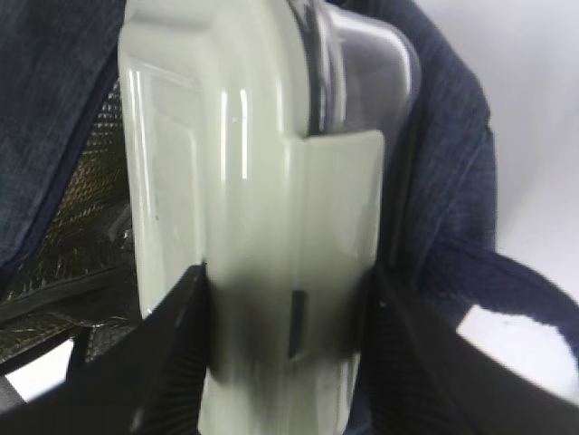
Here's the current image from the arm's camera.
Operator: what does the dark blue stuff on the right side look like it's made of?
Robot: it looks like it's made of fabric.
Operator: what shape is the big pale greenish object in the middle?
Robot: long and boxy with rounded edges
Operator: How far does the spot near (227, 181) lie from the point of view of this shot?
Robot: 0.095 meters
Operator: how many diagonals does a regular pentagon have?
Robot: a regular pentagon has five diagonals.
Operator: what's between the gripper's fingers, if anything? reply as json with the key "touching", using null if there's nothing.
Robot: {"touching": "pale green glossy object"}
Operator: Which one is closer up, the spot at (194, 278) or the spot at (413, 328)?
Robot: The spot at (413, 328)
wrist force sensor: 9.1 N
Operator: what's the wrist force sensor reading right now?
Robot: the wrist force sensor reads 9.1 N.
